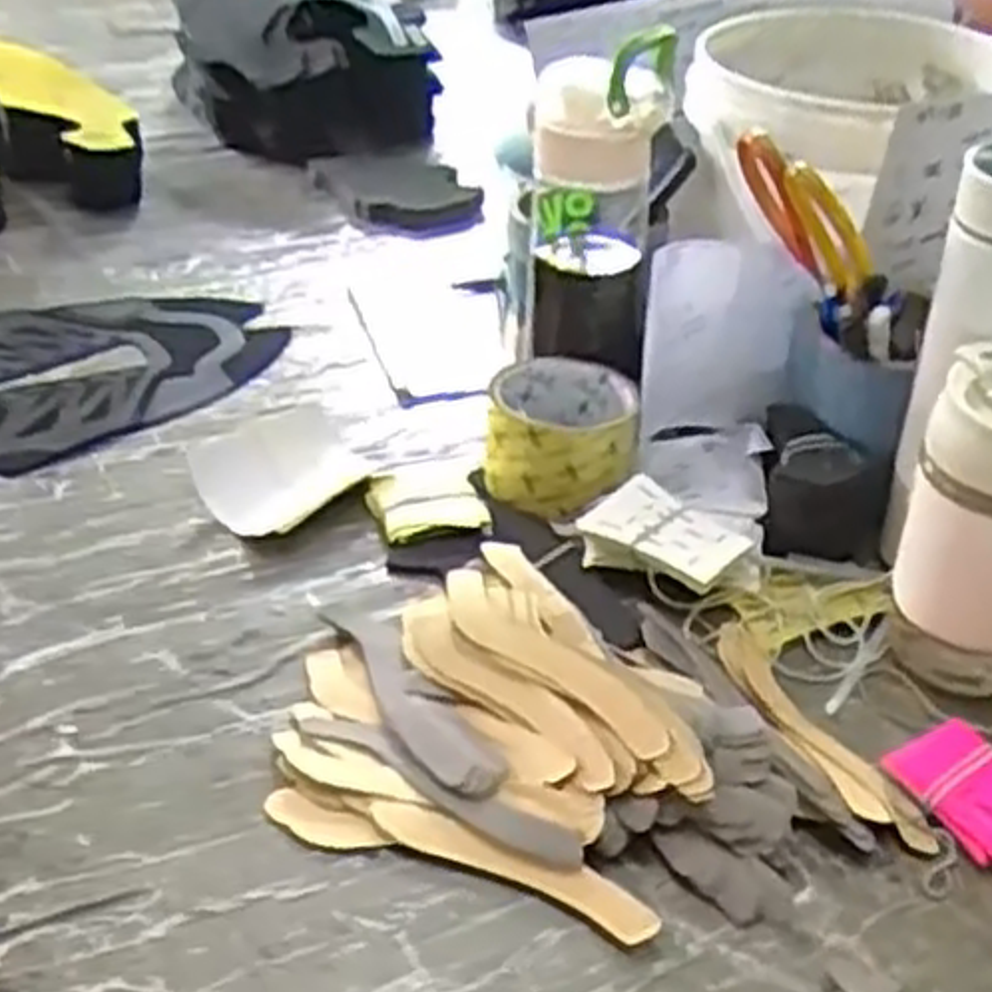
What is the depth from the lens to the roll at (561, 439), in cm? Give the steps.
Edge pixels: (561, 358), (561, 521)
Real size across the line of sight ≈ 9.6 cm
Apparent size = 521 − 358 = 163 px
Focal length ≈ 1330 px
Depth = focal length × real size ÷ apparent size = 1330 × 9.6 ÷ 163 = 78.3 cm
